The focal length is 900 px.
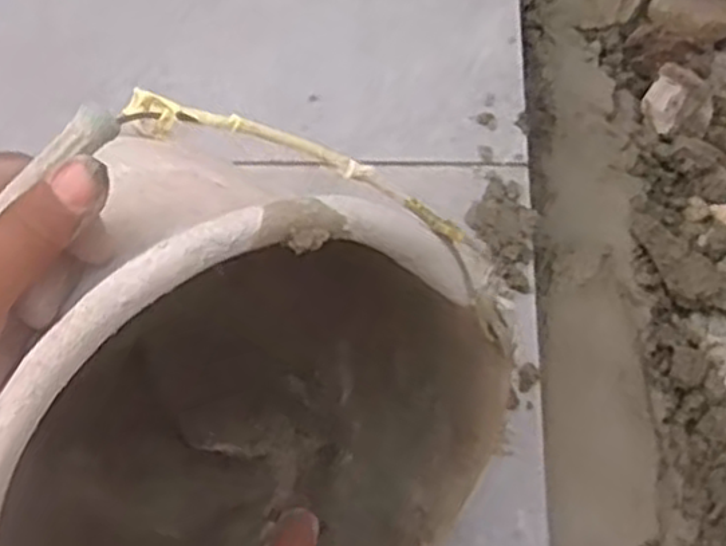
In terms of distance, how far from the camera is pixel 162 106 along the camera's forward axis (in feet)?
1.069

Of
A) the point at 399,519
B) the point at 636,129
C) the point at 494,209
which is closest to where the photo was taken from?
the point at 399,519

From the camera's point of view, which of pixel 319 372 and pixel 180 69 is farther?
pixel 180 69

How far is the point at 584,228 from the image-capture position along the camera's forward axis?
666mm

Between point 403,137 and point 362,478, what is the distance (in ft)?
0.785

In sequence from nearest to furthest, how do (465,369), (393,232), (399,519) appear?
(393,232) → (465,369) → (399,519)

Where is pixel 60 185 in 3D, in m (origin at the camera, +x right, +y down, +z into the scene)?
(-0.103, -0.030, 0.302)

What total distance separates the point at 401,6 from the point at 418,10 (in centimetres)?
1.3

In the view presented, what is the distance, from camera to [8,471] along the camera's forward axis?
303 millimetres

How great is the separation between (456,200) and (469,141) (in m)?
0.047

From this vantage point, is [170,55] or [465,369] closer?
[465,369]

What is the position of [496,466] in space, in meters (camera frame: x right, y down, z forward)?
(0.083, 0.119, 0.568)

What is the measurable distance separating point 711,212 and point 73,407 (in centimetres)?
47.4

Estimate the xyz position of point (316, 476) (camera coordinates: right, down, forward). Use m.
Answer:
(-0.027, 0.119, 0.534)

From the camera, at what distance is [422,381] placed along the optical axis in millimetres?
494

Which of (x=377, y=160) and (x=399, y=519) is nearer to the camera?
(x=399, y=519)

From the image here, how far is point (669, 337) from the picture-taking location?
2.087 ft

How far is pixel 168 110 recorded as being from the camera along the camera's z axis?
325 millimetres

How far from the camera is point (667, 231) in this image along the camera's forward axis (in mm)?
650

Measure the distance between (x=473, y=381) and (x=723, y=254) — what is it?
0.302 meters

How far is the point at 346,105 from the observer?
63.6 centimetres

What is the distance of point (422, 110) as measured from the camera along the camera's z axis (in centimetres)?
63.6

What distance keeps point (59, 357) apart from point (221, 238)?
0.066 metres
